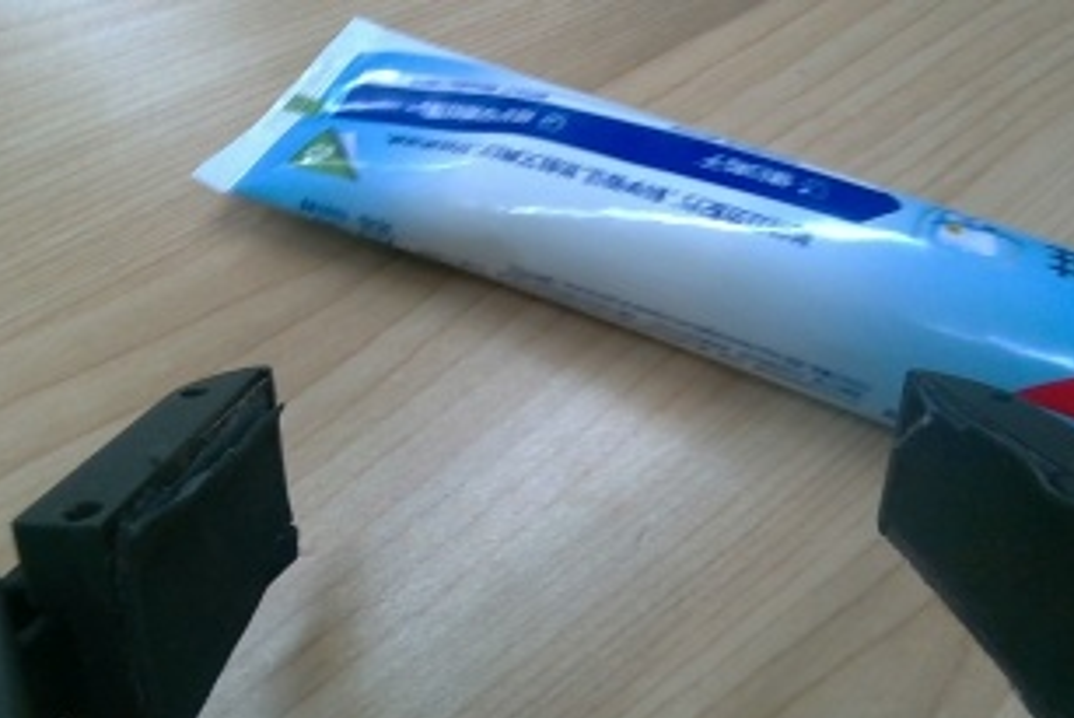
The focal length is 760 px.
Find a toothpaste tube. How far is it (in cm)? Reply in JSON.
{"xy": [809, 274], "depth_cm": 12.3}
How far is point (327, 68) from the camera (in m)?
0.16
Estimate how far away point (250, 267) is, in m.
0.15
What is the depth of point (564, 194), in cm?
13.2
